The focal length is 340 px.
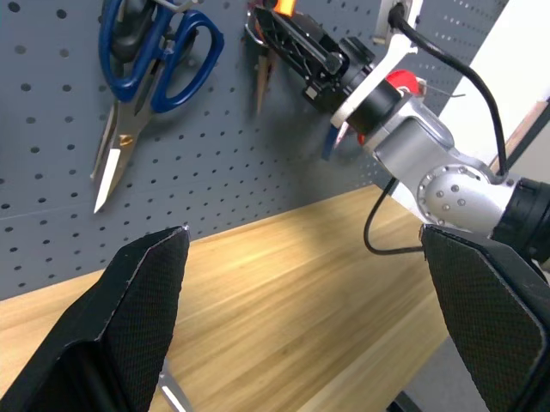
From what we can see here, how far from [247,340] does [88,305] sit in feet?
1.086

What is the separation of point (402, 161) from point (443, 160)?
3.0 centimetres

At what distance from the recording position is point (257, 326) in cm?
38.6

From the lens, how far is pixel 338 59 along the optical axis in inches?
10.14

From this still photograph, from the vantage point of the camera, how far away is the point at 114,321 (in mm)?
62

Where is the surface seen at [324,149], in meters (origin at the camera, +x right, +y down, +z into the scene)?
(0.072, -0.079, 0.461)

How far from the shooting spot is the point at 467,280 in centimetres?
7.9

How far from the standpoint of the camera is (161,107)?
250 mm

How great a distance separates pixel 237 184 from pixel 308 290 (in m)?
0.167

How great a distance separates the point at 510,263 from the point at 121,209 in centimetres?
33.3

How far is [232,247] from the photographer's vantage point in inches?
18.31

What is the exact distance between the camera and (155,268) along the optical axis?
8.0 centimetres

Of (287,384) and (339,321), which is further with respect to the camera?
(339,321)

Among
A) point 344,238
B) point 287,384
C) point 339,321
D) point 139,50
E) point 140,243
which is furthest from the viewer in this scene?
point 344,238

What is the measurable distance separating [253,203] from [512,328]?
418mm

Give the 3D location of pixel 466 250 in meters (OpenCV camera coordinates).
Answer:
(0.047, 0.010, 0.081)

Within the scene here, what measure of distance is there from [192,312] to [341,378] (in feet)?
0.593

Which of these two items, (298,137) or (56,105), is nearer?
(56,105)

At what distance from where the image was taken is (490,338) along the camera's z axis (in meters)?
0.070

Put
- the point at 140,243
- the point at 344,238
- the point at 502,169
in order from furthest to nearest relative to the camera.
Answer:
the point at 344,238 → the point at 502,169 → the point at 140,243

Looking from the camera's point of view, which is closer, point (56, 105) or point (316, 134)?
point (56, 105)

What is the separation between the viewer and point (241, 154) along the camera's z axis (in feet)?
1.296

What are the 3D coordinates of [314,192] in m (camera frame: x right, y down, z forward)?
(0.071, -0.026, 0.570)
